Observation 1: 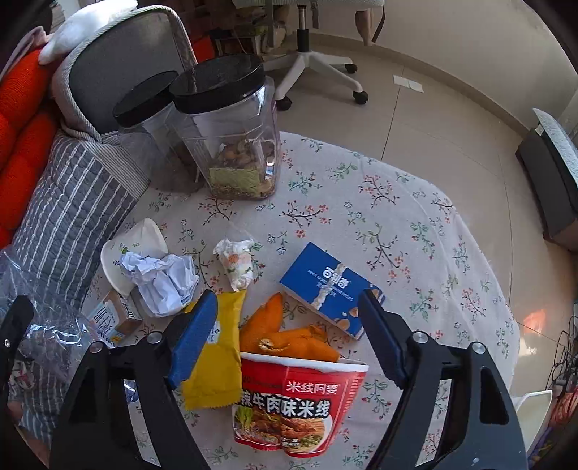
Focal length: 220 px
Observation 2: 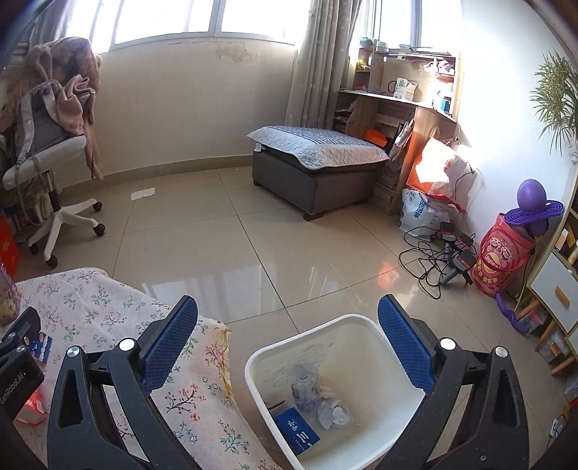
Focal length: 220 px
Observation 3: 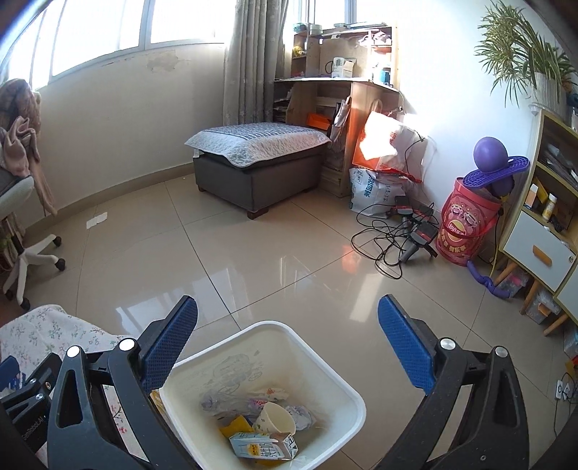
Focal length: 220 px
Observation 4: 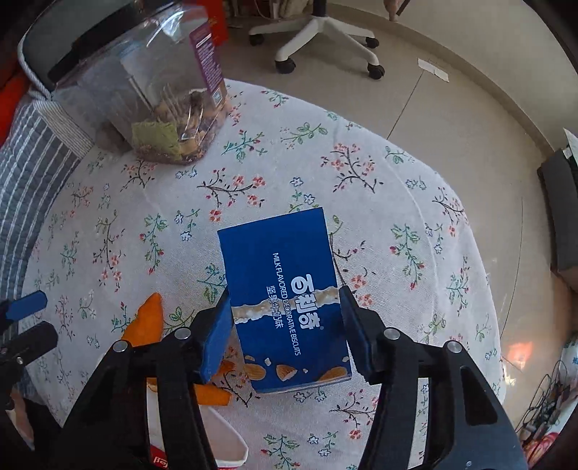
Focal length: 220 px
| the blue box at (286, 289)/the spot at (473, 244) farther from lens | The spot at (473, 244) |
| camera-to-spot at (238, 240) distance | 4.2 in |
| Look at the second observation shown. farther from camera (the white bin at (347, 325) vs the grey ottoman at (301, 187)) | The grey ottoman |
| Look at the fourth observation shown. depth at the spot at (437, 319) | 6.0 in |
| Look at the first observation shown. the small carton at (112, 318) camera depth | 7.5 in |
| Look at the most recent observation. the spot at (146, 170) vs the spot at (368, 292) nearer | The spot at (368, 292) |
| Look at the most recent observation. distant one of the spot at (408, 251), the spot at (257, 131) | The spot at (257, 131) |
